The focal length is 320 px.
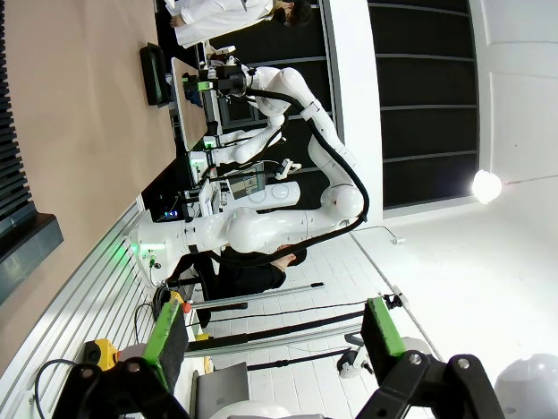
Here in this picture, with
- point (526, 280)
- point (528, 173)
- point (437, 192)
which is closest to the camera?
point (526, 280)

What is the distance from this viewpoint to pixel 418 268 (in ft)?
13.637

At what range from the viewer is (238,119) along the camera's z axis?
16.403 feet

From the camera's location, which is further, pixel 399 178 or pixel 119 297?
pixel 399 178

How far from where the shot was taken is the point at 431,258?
4.296 metres

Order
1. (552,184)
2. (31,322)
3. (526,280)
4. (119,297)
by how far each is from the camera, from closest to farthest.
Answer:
(31,322)
(119,297)
(526,280)
(552,184)

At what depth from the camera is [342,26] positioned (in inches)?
163.92

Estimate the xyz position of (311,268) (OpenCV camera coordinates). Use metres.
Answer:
(0.475, 0.850, 4.639)

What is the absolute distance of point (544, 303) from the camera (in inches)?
113.66

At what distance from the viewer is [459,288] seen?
359.0 centimetres

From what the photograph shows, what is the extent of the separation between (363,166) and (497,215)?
277.0 centimetres

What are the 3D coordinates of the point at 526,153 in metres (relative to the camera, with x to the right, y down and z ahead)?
(4.087, -0.947, 4.195)

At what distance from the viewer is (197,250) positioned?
3.331ft

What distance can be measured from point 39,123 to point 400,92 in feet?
18.099

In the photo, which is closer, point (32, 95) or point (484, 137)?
point (32, 95)

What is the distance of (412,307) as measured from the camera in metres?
3.477

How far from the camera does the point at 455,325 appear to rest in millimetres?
3052

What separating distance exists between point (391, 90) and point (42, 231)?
5.499m

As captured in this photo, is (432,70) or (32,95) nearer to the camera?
(32,95)

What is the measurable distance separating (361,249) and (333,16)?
3494mm

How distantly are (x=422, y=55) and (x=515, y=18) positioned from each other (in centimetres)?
185.7

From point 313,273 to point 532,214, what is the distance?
3872mm

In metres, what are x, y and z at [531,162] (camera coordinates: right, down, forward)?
(4.114, -0.788, 4.098)
